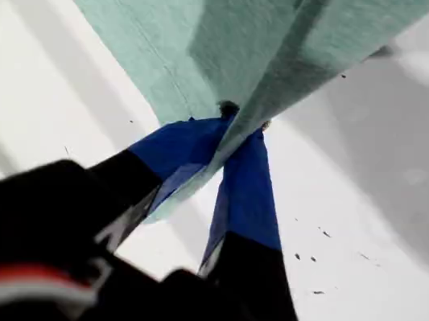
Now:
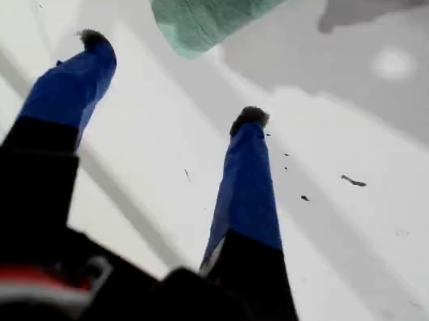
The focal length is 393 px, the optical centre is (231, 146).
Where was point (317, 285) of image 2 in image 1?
[184, 253]
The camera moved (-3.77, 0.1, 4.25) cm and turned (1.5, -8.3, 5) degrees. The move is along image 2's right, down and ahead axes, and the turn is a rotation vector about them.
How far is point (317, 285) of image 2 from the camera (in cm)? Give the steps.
Match in image 1: (184, 253)
Lens distortion: small
Without the rotation = (184, 253) rotated by (-1.5, 8.3, -5) degrees = (251, 265)
Shift in x = 251 - 317 = -66 px
Pixels from centre = 251 - 231 = 20 px
Depth = (focal length * move right - pixels from centre * move ahead) / shift = (393 * (-3.77) - 20 * 4.25) / (-66) = (-1481.61 - 85) / (-66) = -1566.61 / (-66) = 23.7 cm
